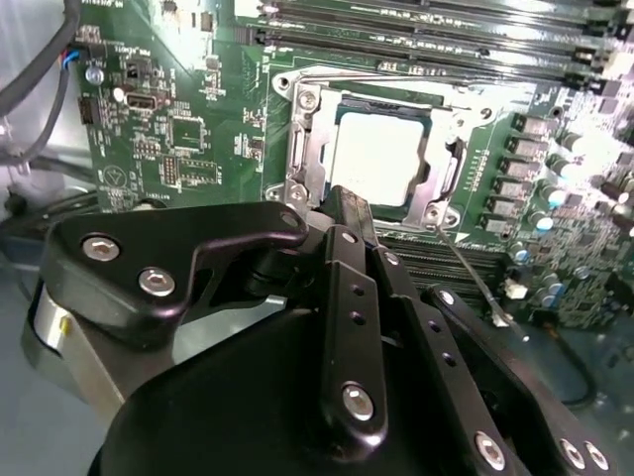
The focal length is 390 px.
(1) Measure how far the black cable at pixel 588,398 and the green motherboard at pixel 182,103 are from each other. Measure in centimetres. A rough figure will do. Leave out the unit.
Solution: 25
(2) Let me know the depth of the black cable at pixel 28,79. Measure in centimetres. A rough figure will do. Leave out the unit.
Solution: 14
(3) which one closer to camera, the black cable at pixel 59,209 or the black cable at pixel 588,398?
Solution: black cable at pixel 588,398
